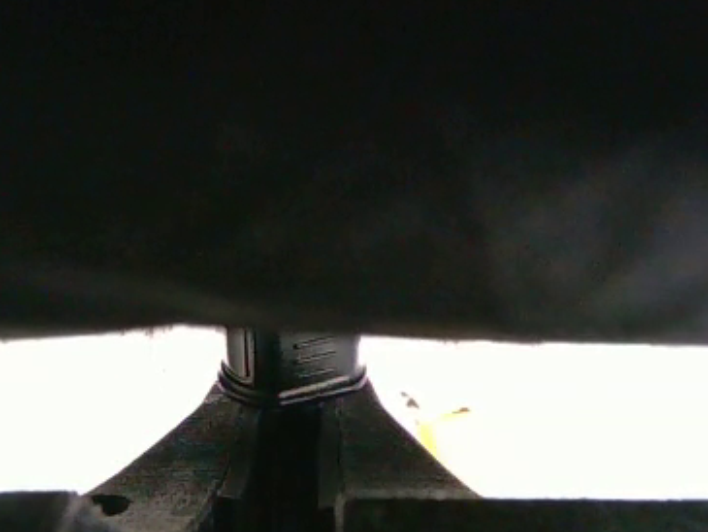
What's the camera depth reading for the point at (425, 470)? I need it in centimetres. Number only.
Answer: 8.4
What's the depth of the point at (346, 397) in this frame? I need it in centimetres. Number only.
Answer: 10.8
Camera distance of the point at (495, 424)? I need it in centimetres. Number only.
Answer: 61.9
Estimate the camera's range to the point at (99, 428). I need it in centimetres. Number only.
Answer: 49.7
